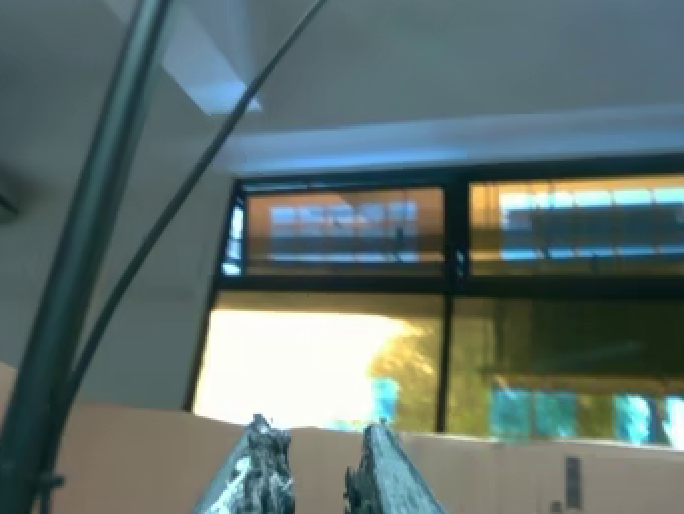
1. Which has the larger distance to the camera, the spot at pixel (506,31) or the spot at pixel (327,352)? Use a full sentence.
Between the spot at pixel (506,31) and the spot at pixel (327,352), the one lying at greater depth is the spot at pixel (327,352).
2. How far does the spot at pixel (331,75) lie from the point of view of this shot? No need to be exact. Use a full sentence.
By my estimate, the spot at pixel (331,75) is 10 ft from the camera.
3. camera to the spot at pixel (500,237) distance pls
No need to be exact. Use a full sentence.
The distance between the lens and the spot at pixel (500,237) is 10 ft.
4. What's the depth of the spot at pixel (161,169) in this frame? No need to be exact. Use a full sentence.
By my estimate, the spot at pixel (161,169) is 12 ft from the camera.
